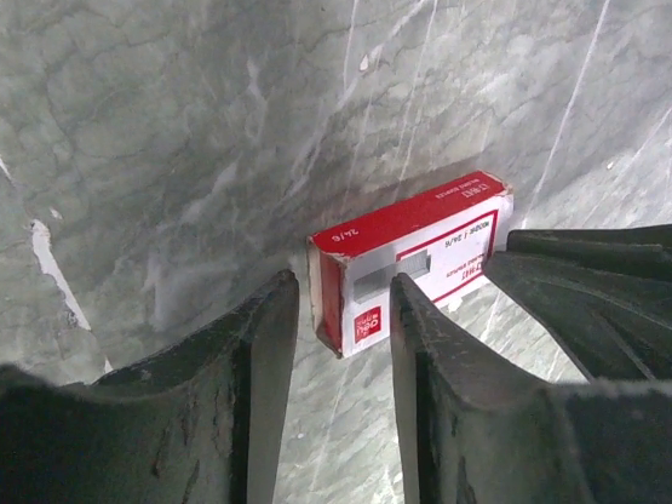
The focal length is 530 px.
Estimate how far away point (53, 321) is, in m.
0.116
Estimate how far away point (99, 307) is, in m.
0.121
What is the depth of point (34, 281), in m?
0.110
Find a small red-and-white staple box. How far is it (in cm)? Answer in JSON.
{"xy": [419, 233], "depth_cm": 15.2}
